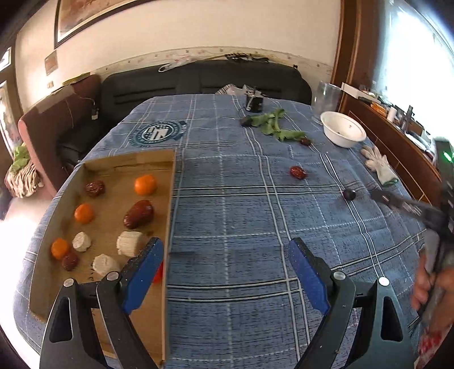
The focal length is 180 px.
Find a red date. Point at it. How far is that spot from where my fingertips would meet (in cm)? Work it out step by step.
Where the fingertips would meet: pixel (225, 236), depth ≈ 13.1 cm
Red date: pixel (298, 172), depth ≈ 29.5 cm
Ahead = object depth - fingertip depth = 29.5 - 13.1 = 16.4 cm
Right of the fingertips ≈ 13.0 cm
Down from the fingertips ≈ -6.8 cm
Total distance = √(ahead² + right² + down²) = √(16.4² + 13.0² + (-6.8)²) = 22.0 cm
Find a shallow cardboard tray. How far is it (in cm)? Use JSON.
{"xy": [108, 162], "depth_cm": 27.4}
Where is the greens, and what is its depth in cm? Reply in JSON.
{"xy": [288, 135], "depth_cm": 39.2}
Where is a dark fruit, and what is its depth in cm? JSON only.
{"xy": [349, 194], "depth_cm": 26.3}
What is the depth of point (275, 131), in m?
0.402
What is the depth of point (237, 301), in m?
0.162
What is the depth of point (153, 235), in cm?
21.0
